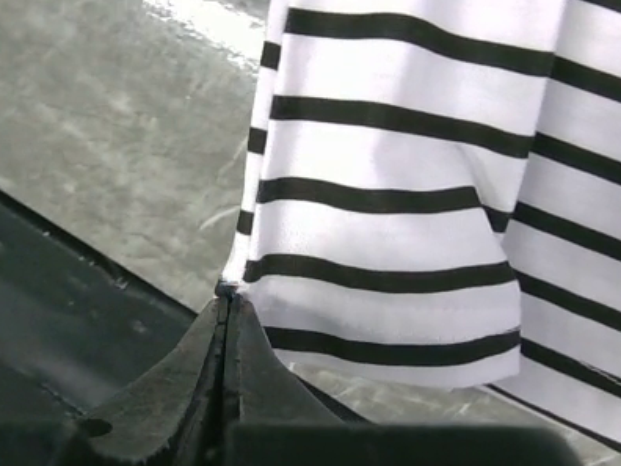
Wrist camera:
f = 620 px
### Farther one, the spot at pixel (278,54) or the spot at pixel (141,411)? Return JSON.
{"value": "spot at pixel (278,54)"}

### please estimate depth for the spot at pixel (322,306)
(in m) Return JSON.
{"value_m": 0.183}

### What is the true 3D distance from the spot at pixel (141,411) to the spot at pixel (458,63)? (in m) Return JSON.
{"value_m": 0.120}

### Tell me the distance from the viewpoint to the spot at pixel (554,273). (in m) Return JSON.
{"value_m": 0.177}

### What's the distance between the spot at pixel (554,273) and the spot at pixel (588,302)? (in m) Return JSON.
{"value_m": 0.013}

